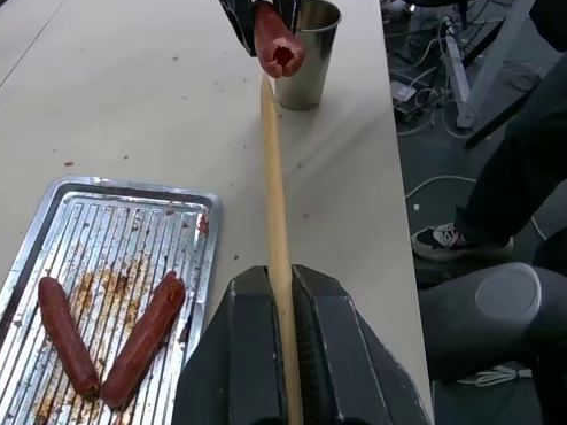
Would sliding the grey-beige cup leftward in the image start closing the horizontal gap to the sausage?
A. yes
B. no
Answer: A
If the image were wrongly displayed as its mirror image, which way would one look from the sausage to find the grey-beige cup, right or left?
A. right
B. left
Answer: B
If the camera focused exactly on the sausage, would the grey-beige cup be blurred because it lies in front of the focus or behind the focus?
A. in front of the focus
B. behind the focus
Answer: B
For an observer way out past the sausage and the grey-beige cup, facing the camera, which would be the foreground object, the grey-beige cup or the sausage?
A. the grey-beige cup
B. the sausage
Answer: A
